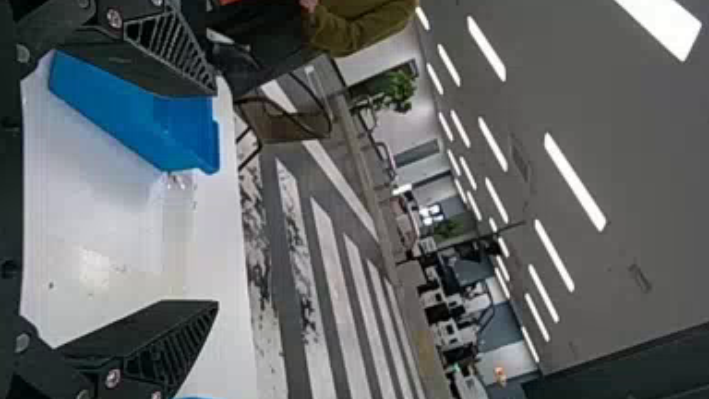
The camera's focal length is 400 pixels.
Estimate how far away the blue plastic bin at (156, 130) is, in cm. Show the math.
Physical size ~ 21.7 cm
Edge pixels: (54, 93), (218, 144)
Size in the image = sqrt((218 - 54)**2 + (144 - 93)**2) = 172 px
Distance = focal length * physical size / size in the image = 400 * 21.7 / 172 = 50.5 cm
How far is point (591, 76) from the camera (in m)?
3.363
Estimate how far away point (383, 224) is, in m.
7.470
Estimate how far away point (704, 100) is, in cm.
225.7
